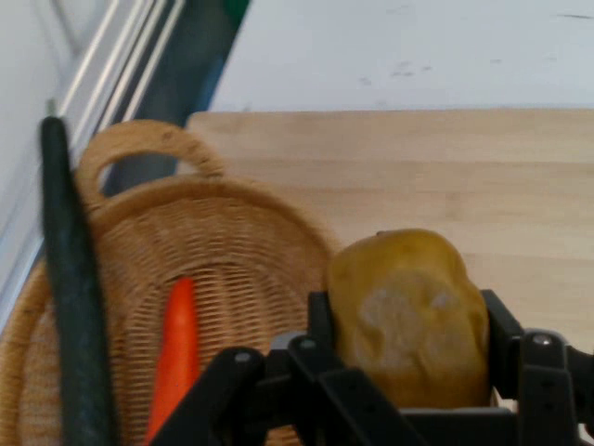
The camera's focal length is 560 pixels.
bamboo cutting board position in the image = (445, 176)
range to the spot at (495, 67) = 47.3 centimeters
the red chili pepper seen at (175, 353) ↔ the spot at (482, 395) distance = 29.1 centimeters
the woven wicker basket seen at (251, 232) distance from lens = 41.7 centimeters
